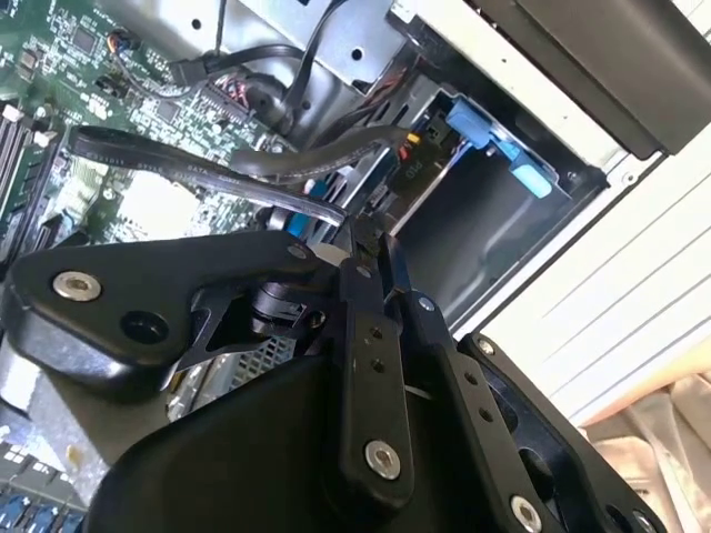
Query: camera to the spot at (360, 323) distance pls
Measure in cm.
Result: 9.2 cm
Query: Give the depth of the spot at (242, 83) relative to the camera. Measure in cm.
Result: 26.7 cm
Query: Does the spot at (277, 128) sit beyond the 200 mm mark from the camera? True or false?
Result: true
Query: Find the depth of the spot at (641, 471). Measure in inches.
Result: 22.3 in
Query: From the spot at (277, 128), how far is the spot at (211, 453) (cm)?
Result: 26.2 cm
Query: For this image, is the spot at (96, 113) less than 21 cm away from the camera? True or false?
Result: false
